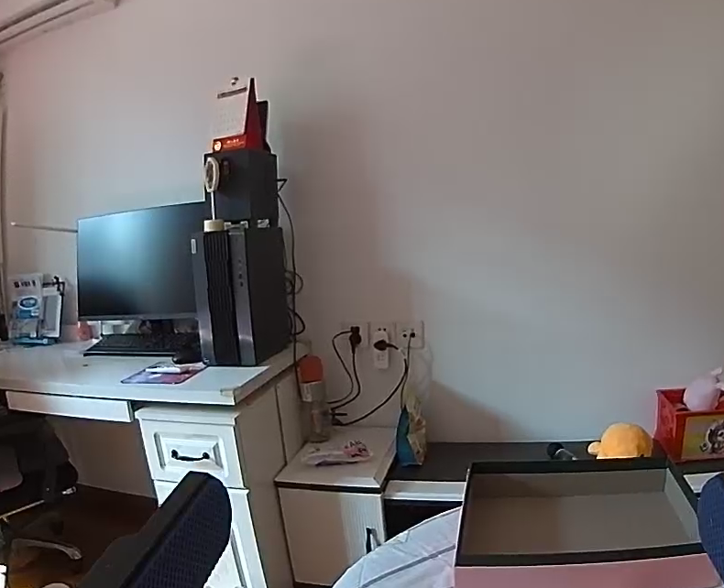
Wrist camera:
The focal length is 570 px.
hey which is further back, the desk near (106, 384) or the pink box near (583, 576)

The desk

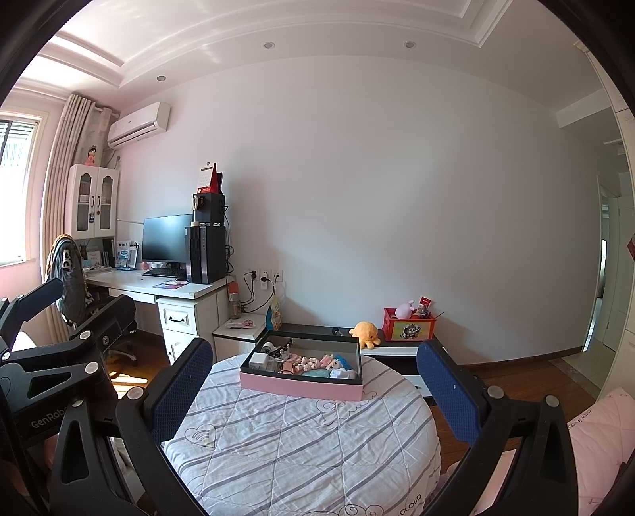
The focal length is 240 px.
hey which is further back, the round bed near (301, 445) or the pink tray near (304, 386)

The pink tray

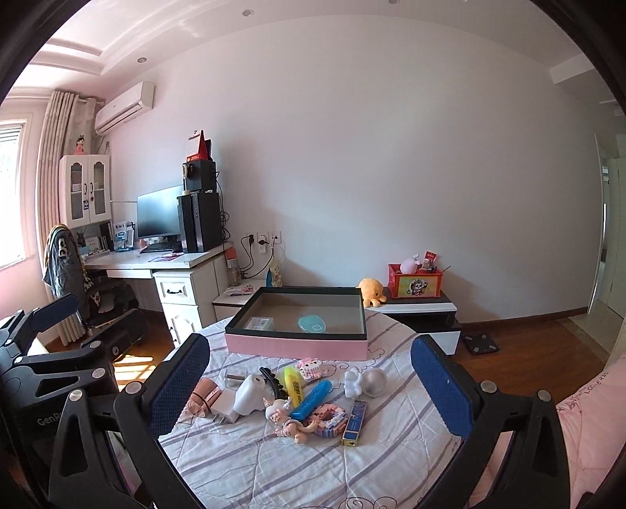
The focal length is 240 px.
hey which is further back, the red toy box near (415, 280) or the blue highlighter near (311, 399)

The red toy box

